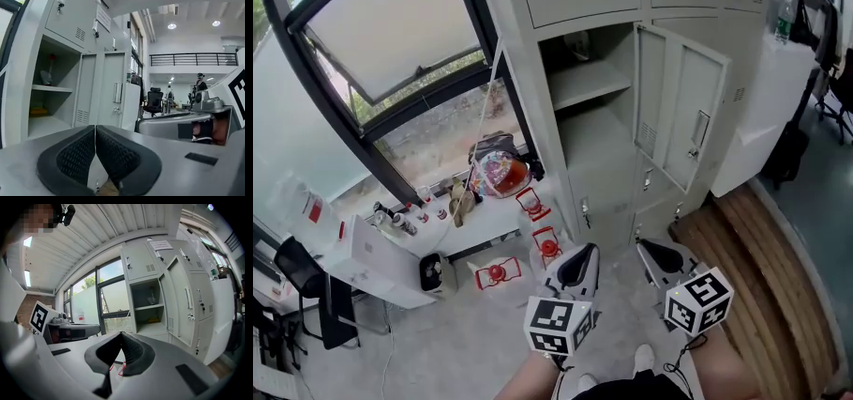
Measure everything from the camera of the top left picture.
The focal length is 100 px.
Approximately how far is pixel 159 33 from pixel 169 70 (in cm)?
253.5

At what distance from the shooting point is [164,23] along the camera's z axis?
5026 mm

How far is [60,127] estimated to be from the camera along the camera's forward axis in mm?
461

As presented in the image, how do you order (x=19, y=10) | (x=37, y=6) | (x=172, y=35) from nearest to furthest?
(x=37, y=6)
(x=19, y=10)
(x=172, y=35)

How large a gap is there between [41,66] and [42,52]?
9.9cm

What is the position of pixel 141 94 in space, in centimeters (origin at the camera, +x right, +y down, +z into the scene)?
(55.8, -8.0, 302.1)

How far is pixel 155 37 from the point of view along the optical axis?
6.159m

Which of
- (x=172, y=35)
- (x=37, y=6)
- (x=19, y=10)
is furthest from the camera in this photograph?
(x=172, y=35)

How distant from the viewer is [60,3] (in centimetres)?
26.1

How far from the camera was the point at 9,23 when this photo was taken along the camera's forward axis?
0.379 metres

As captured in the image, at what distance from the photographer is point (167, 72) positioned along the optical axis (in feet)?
20.833

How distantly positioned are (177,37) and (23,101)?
780.7cm

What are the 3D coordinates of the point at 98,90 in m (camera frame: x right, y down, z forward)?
(-0.112, -0.035, 0.472)

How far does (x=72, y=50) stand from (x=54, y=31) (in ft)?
0.443

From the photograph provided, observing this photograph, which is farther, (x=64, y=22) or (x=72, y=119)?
(x=72, y=119)

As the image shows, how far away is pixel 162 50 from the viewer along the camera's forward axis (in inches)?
250.30

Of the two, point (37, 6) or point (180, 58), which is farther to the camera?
point (180, 58)

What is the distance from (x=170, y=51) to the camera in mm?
6145

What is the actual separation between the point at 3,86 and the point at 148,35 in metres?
7.412

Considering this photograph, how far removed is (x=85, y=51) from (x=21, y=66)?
1.148ft

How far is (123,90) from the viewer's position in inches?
17.94

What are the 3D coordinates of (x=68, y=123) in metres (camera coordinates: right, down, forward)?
(-0.302, 0.164, 0.540)

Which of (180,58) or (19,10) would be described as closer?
(19,10)
